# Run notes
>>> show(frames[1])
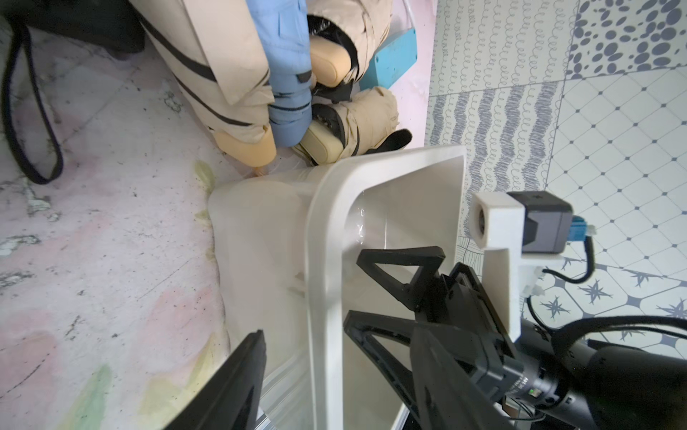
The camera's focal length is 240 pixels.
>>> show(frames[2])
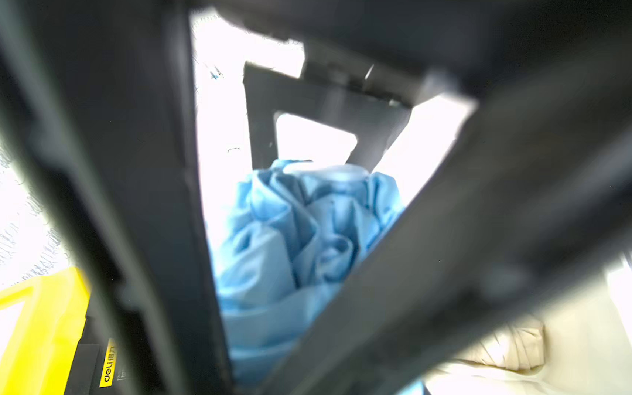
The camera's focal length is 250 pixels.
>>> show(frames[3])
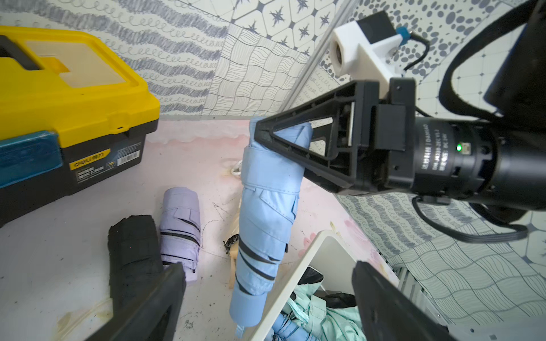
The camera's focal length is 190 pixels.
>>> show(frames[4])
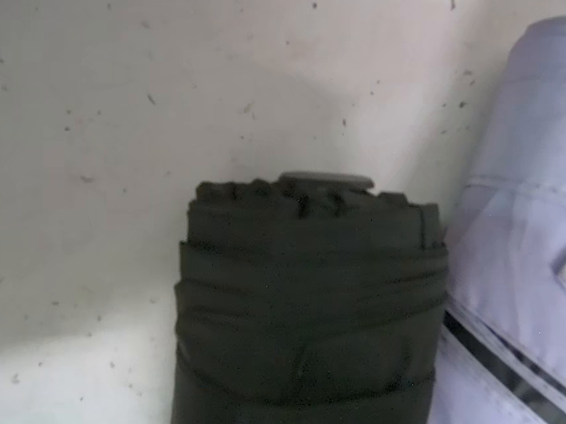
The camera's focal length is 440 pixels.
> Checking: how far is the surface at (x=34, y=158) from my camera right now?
Roughly 120 millimeters
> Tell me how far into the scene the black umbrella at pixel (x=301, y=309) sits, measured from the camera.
Roughly 87 millimeters
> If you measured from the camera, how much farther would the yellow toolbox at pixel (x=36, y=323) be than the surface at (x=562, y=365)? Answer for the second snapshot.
Roughly 70 millimeters
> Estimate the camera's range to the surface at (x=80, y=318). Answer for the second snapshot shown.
Roughly 311 millimeters
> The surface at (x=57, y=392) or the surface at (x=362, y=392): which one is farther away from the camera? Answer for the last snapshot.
The surface at (x=57, y=392)
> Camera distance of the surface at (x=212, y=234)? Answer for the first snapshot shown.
Roughly 204 millimeters
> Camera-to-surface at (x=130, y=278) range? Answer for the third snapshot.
Roughly 265 millimeters
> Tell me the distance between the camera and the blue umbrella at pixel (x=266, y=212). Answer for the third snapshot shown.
Roughly 153 millimeters
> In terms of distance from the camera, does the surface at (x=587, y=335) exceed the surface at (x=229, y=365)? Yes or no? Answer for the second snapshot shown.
Yes
